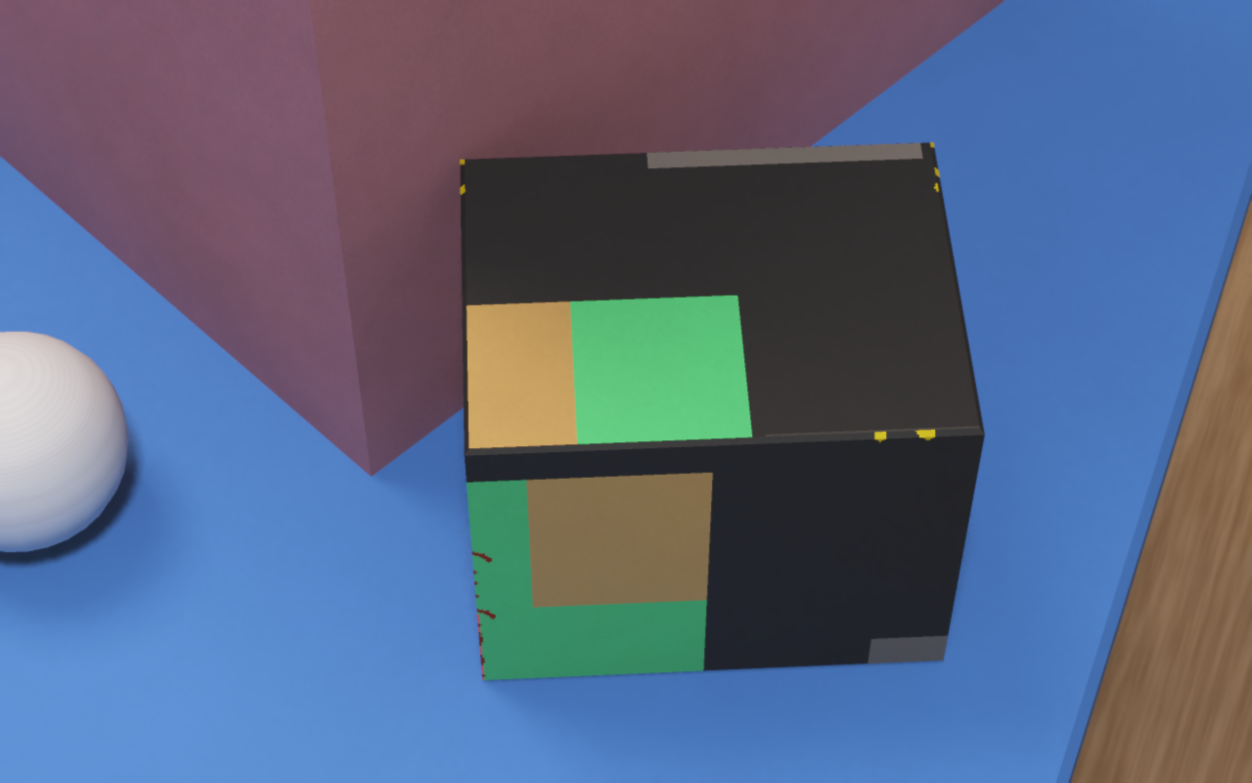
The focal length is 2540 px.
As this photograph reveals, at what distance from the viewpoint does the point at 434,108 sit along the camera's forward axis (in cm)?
42.6

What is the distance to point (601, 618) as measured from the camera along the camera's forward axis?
0.438 metres

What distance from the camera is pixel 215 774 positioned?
440 mm

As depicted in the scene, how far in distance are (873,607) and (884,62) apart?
145mm

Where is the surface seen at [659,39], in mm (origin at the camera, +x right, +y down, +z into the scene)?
(6, -64, 465)

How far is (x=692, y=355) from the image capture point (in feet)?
1.349

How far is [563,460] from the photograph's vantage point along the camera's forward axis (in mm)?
402

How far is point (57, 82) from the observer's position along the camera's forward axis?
48.3cm

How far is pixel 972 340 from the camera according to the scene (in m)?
0.501

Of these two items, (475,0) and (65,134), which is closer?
(475,0)

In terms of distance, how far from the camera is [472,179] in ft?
1.428

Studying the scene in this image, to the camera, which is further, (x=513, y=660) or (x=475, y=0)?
(x=513, y=660)

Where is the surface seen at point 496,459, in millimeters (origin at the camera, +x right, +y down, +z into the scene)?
(-20, 11, 401)

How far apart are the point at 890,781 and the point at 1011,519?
6.2cm

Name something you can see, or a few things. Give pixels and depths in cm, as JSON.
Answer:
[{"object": "box", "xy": [714, 409], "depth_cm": 40.4}]

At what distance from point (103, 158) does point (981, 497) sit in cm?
17.9

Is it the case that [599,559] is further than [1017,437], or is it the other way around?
[1017,437]

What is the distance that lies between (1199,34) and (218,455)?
0.233 metres
